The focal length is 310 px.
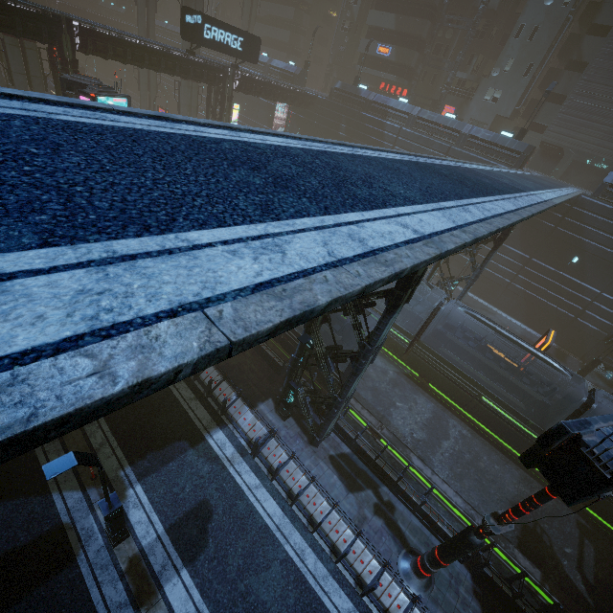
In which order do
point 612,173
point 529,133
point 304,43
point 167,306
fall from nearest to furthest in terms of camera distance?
point 167,306
point 612,173
point 529,133
point 304,43

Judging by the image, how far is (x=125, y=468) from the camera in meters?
11.6

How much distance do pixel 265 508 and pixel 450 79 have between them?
48.4 metres

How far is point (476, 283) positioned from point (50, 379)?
122ft

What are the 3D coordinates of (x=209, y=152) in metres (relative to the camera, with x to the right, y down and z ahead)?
(-1.30, -2.06, 4.10)

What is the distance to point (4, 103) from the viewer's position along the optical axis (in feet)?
11.1

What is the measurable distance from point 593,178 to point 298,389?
4014 centimetres

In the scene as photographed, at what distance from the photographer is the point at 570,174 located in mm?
33750

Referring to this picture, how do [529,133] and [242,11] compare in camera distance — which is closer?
[529,133]

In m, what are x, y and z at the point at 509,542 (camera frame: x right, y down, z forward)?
(9.07, 10.57, 13.73)

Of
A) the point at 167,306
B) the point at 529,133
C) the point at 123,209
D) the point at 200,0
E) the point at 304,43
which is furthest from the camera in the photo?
the point at 304,43

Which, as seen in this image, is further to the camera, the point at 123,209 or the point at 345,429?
the point at 345,429

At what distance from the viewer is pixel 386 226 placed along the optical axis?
146 inches

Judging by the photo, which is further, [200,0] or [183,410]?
[200,0]

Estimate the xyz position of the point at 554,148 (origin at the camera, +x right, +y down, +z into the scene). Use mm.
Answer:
(27592, -17558, 34156)

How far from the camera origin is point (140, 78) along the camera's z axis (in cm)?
4234

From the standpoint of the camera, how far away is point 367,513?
12680 mm

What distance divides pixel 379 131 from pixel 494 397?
101 feet

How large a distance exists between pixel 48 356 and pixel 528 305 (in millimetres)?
36981

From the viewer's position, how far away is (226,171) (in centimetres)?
366

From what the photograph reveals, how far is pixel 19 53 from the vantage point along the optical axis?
2686 cm

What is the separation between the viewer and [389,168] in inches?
289

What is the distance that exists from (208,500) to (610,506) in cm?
1941
